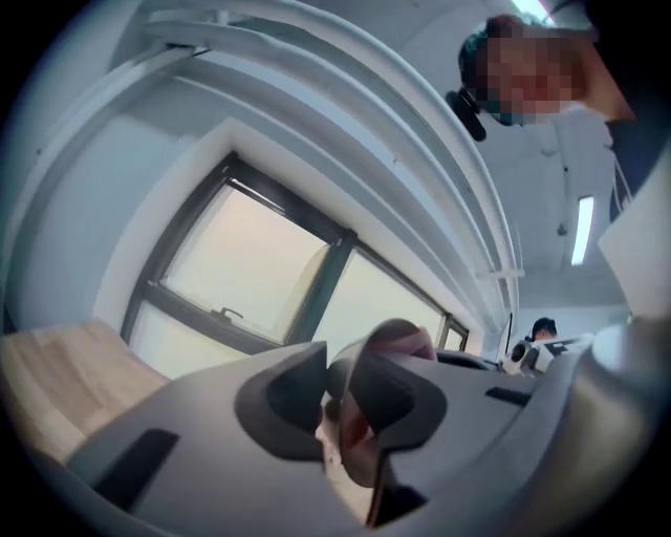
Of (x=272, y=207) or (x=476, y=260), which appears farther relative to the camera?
(x=476, y=260)

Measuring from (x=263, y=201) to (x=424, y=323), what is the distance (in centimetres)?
177.6

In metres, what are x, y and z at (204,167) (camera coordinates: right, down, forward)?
(-0.659, -0.497, 0.574)

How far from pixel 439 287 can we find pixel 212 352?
1.666 m

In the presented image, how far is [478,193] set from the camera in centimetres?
58.2

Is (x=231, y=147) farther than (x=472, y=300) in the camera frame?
No

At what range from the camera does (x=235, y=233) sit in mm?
775

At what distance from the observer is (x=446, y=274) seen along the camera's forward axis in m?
1.188

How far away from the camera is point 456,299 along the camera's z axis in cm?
127.7

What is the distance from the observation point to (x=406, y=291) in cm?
138.1

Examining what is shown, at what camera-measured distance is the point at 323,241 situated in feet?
3.213

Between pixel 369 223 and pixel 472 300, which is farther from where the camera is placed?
pixel 472 300

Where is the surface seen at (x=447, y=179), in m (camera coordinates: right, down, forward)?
(0.551, -0.439, 0.645)

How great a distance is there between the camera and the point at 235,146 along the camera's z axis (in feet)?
2.161

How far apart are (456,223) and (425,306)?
100.0 centimetres

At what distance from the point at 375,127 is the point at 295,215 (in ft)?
2.014

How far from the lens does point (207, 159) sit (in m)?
0.551

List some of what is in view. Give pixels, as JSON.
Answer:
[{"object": "bowl", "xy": [401, 331]}, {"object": "big windows", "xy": [262, 274]}]
